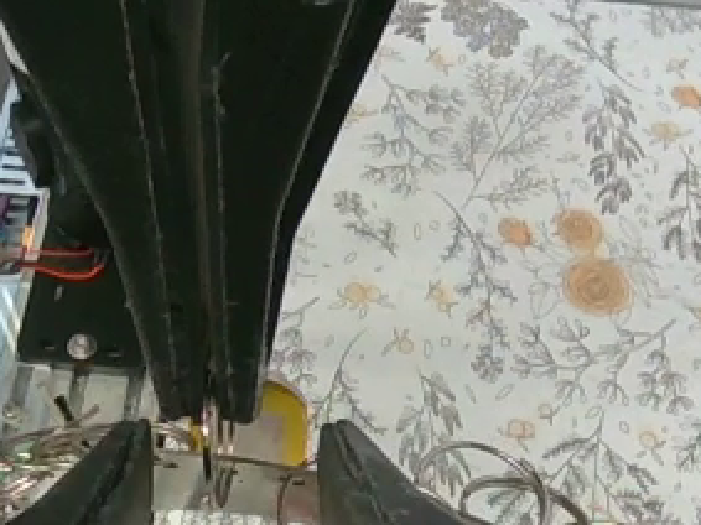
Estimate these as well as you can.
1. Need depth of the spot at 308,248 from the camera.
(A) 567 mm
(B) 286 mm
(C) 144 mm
(A)
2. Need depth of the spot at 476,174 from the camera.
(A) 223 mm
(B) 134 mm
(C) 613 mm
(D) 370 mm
(C)
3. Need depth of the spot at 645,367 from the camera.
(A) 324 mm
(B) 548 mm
(B)
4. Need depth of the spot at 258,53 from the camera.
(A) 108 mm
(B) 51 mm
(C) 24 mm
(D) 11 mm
(A)
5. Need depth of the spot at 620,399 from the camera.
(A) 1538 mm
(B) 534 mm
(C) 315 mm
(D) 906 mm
(B)
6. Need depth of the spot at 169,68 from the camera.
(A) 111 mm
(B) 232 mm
(A)
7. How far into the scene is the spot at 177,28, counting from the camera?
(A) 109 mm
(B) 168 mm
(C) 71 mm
(A)
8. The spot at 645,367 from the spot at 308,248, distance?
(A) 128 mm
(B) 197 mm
(B)
